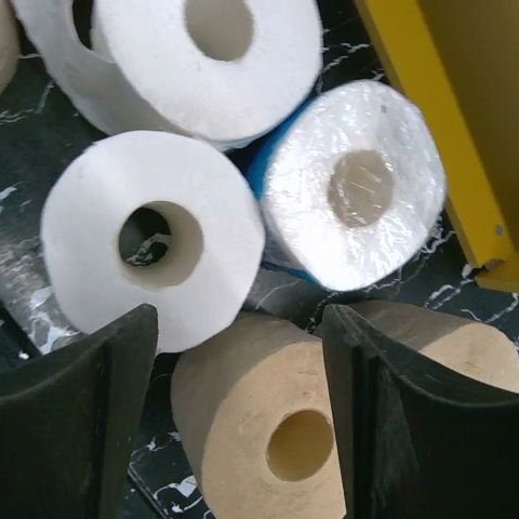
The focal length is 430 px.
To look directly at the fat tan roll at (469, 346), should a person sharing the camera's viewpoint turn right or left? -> right
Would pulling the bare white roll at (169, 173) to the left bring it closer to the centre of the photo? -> no
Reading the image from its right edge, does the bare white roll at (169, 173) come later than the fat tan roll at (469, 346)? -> yes
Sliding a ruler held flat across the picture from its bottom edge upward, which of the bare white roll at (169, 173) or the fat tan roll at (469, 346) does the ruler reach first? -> the fat tan roll
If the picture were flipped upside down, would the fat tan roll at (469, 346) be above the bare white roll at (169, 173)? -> yes
